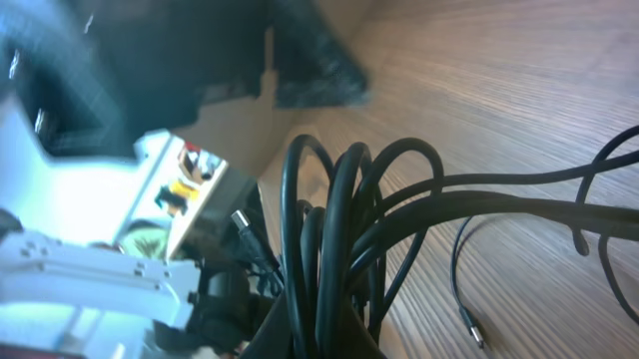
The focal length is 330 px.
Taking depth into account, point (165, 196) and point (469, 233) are 238.9cm apart.
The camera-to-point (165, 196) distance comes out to 234.8cm.
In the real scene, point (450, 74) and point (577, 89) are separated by 17.3cm, point to point.
